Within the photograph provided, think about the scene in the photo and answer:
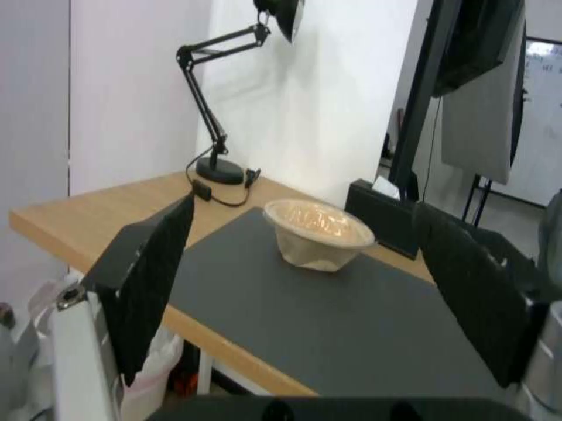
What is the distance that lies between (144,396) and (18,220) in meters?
0.60

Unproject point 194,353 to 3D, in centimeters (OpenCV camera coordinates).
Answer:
(-36.2, 46.0, 120.7)

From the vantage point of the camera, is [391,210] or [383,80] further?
[383,80]

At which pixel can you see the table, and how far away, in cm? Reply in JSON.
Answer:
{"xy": [88, 214], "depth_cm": 51.8}

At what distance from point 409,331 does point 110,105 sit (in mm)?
976

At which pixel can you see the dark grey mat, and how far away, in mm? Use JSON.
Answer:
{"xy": [328, 316], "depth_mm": 442}

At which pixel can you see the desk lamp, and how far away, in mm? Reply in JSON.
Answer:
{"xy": [219, 171], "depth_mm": 838}

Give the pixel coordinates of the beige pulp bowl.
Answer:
(316, 233)

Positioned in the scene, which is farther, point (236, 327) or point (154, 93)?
point (154, 93)

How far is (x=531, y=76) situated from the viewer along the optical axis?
2215 millimetres

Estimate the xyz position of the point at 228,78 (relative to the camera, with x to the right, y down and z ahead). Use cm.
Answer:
(-18.6, -35.7, 103.5)

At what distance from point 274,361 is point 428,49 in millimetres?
935

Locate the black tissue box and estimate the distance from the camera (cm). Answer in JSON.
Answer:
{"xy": [381, 214], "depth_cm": 73.1}

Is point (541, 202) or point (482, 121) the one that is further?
point (541, 202)

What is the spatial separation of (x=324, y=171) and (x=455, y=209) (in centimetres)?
239.3

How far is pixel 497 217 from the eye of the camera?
252.5cm

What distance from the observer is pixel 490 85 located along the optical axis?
159.2cm

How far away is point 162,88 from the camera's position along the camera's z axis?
102.9 centimetres

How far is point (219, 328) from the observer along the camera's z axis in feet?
1.21

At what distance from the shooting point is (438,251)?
0.363 feet

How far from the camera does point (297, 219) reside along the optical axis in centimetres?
58.2

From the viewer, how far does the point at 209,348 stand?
36.8 centimetres
